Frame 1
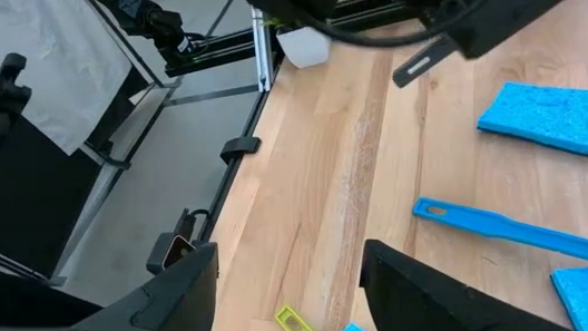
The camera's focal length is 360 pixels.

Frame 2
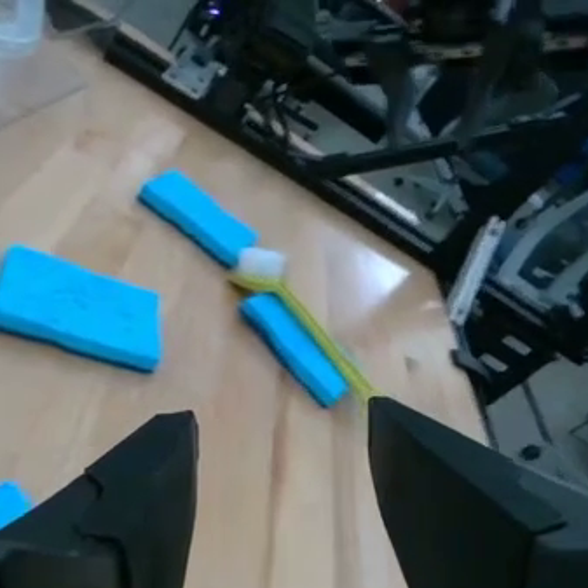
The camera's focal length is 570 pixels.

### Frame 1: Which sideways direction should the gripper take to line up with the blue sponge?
right

